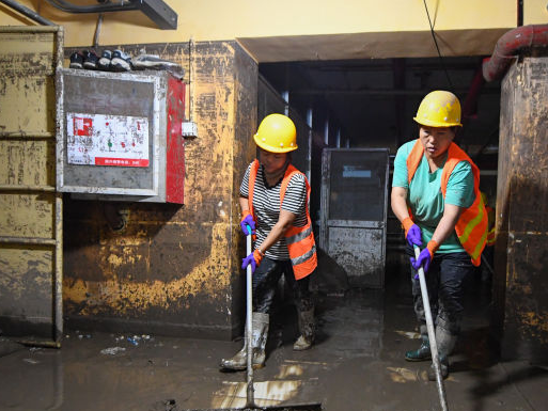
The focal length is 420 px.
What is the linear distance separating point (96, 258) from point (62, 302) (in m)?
0.49

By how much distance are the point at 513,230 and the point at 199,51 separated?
3.23 m

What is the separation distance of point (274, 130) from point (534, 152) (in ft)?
7.21

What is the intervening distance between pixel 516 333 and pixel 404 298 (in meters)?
2.84

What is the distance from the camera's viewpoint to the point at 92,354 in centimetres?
359

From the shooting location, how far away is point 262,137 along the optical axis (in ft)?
10.9

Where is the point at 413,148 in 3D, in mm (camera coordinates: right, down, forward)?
(1029, -399, 2993)

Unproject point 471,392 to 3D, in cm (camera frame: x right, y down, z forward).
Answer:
(133, 126, 252)

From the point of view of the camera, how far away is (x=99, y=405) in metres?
2.55

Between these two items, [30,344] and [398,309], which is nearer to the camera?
[30,344]

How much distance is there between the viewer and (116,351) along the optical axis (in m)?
3.66

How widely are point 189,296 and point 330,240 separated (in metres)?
3.76

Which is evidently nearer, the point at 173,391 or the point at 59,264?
the point at 173,391

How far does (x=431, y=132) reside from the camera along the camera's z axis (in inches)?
114

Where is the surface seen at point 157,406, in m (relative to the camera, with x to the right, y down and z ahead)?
(-0.66, 1.19, 2.49)

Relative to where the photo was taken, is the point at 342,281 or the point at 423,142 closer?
the point at 423,142

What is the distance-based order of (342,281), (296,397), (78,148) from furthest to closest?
(342,281), (78,148), (296,397)

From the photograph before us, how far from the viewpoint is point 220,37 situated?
4.21m

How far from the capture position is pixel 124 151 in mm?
3828

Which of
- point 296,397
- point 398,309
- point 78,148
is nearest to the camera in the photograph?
point 296,397

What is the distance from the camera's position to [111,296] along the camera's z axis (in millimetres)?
4279

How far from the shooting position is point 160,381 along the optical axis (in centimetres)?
292

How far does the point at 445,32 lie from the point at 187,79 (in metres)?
2.34
